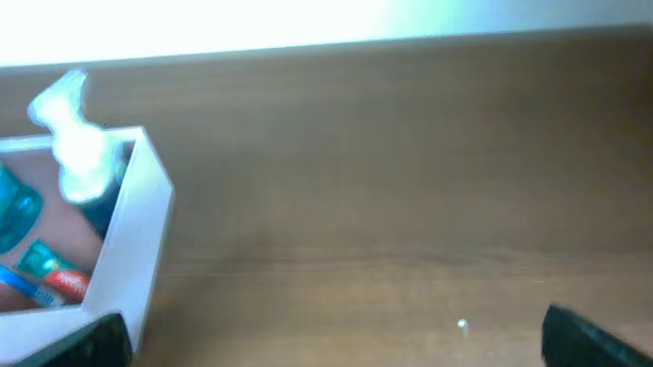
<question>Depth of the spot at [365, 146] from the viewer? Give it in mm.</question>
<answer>about 498 millimeters</answer>
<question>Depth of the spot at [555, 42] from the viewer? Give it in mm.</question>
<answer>about 639 millimeters</answer>
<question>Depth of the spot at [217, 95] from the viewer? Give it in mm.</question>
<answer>about 584 millimeters</answer>
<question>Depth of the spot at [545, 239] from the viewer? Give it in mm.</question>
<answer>about 397 millimeters</answer>
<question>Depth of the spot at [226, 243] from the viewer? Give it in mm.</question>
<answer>about 410 millimeters</answer>
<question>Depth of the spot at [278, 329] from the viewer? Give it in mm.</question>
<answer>about 349 millimeters</answer>
